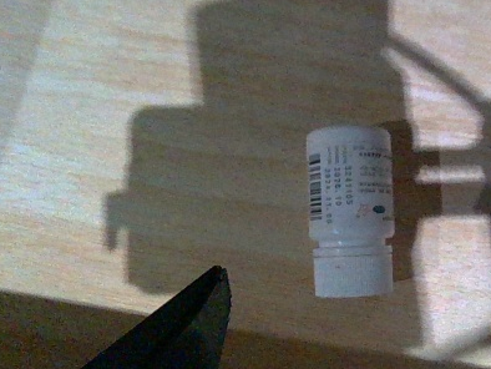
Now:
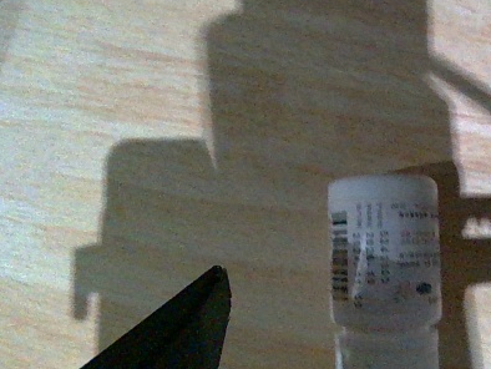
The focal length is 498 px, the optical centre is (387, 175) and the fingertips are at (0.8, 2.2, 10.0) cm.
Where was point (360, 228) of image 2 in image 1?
[330, 165]
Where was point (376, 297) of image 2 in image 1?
[342, 215]
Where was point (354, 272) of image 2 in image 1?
[326, 197]
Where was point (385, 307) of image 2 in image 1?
[350, 222]
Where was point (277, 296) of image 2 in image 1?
[268, 225]
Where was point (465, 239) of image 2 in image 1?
[417, 182]
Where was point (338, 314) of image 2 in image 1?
[314, 230]
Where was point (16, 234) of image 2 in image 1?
[56, 182]
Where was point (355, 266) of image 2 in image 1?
[327, 193]
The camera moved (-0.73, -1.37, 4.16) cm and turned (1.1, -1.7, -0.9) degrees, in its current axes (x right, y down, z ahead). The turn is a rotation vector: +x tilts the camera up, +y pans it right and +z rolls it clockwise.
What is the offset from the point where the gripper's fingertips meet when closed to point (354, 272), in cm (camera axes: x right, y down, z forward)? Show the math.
Match in image 1: (326, 197)
Lens distortion: small
Without the rotation = (326, 197) rotated by (-1.1, 1.7, 0.9) degrees = (340, 206)
Parallax in y = 206 - 272 = -66 px
Pixels from centre = 206 - 175 = 31 px
Depth = (focal length * move down - pixels from centre * move ahead) / parallax = (498 * (-1.37) - 31 * 4.16) / (-66) = (-682.26 - 128.96) / (-66) = -811.22 / (-66) = 12.3 cm
Right of the camera = (x - centre x) * depth / focal length = (354 - 387) * 12.3 / 498 = -0.8 cm
Down from the camera = (y - centre y) * depth / focal length = (272 - 175) * 12.3 / 498 = 2.4 cm
Offset = (right, down, depth) - fingertips = (-0.8, 2.4, 12.3) - (0.8, 2.2, 10.0) = (-1.6, 0.2, 2.3) cm
Would closing now pinch that exact spot? no
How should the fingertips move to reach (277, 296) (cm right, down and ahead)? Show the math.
Match in image 1: (268, 225)
Lens distortion: small
Without the rotation = (268, 225) rotated by (-1.1, 1.7, 0.9) degrees = (282, 233)
Parallax in y = 233 - 296 = -63 px
Pixels from centre = 233 - 175 = 58 px
Depth = (focal length * move down - pixels from centre * move ahead) / parallax = (498 * (-1.37) - 58 * 4.16) / (-63) = (-682.26 - 241.28) / (-63) = -923.54 / (-63) = 14.7 cm
Right of the camera = (x - centre x) * depth / focal length = (277 - 387) * 14.7 / 498 = -3.2 cm
Down from the camera = (y - centre y) * depth / focal length = (296 - 175) * 14.7 / 498 = 3.6 cm
Offset = (right, down, depth) - fingertips = (-3.2, 3.6, 14.7) - (0.8, 2.2, 10.0) = (-4.0, 1.4, 4.7) cm
Would closing now pinch that exact spot? no
